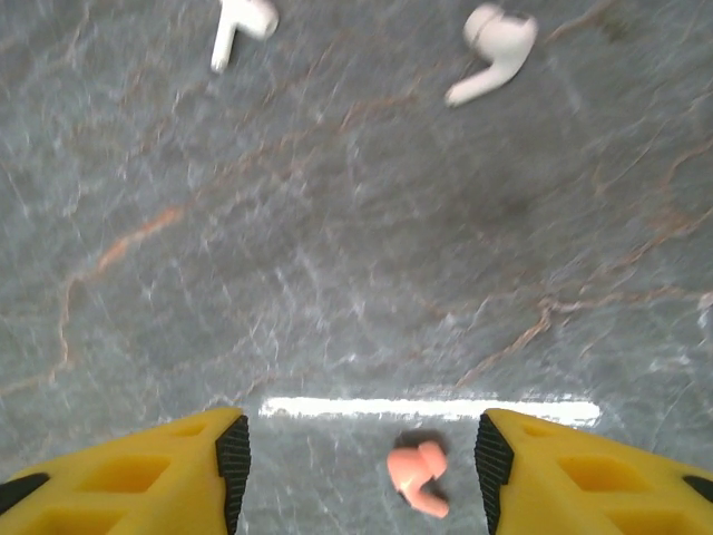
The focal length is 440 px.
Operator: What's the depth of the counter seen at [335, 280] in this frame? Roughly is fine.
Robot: 7 in, roughly.
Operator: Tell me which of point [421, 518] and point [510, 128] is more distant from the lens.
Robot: Probably point [421, 518].
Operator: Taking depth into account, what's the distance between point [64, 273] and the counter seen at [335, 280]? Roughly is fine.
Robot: Best guess: 6 in.
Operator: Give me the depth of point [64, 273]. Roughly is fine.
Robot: Somewhere near 8 in.
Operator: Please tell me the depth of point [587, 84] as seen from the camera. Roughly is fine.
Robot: The camera is 6 in from point [587, 84].
